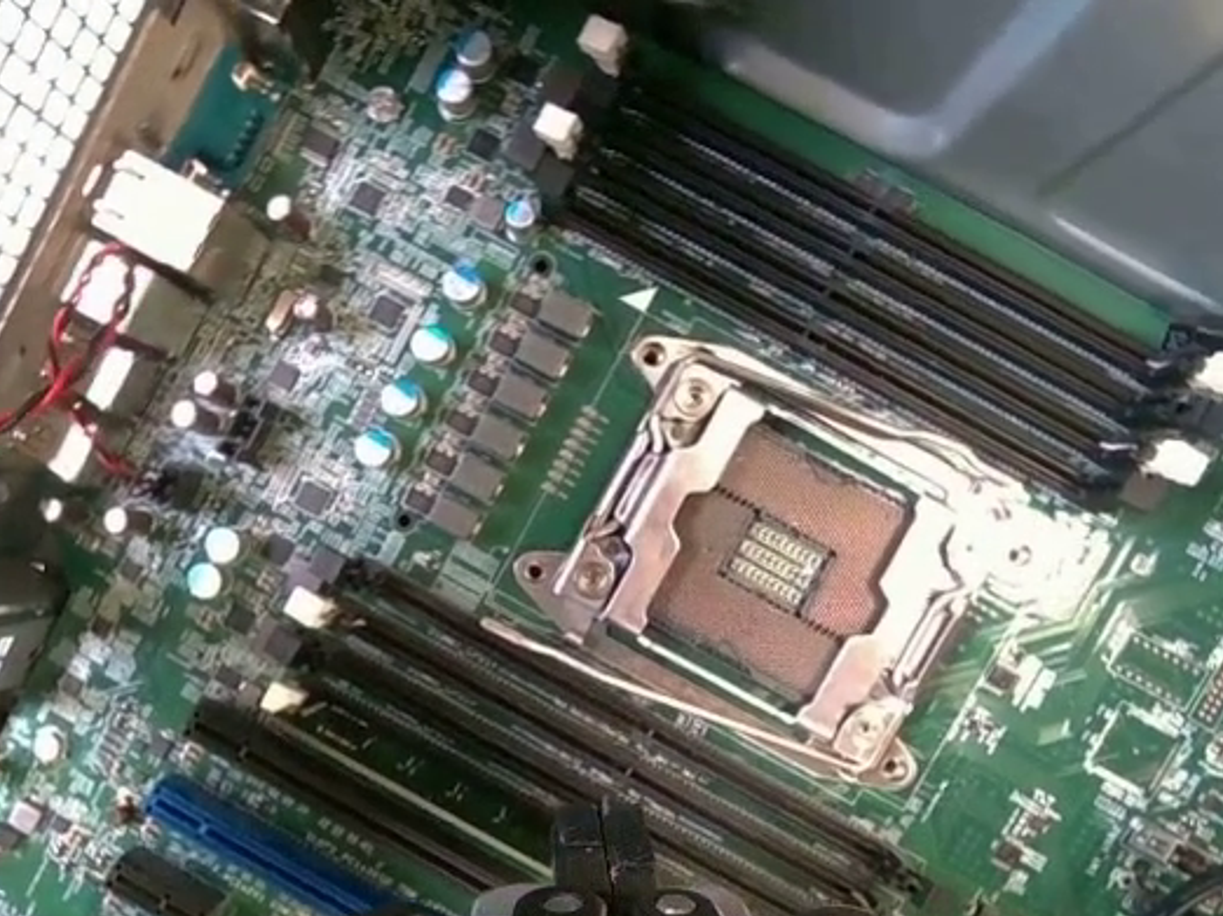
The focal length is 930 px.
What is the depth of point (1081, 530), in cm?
20.4
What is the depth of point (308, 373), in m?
0.214
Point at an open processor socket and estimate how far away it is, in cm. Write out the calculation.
Pixel: (779, 563)
Edges: (617, 475), (948, 640)
Apparent span = sqrt((948 - 617)^2 + (640 - 475)^2) = 370 px
Real span ≈ 8.2 cm
Depth = focal length * real span / apparent span = 930 * 8.2 / 370 = 20.6 cm
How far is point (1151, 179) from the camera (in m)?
0.169
